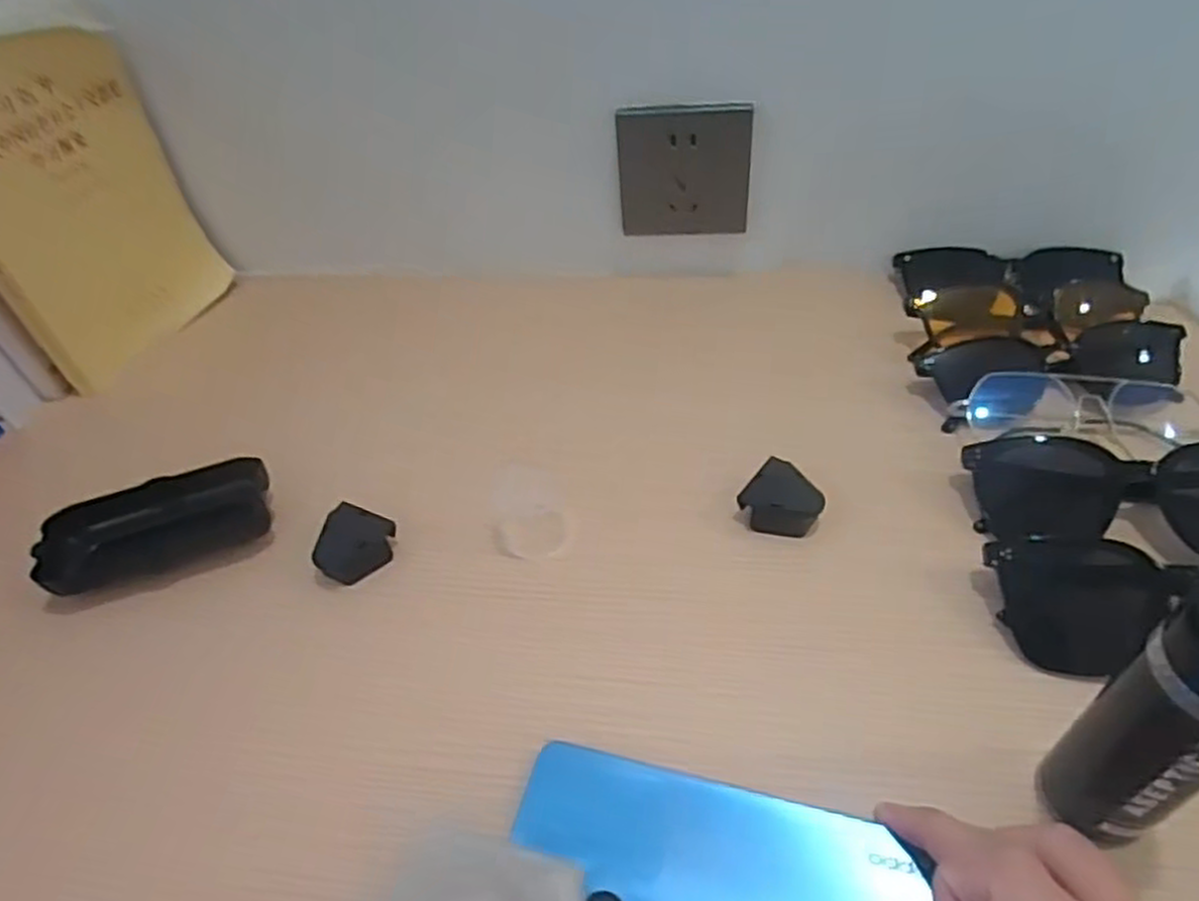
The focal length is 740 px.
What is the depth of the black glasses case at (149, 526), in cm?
39.7
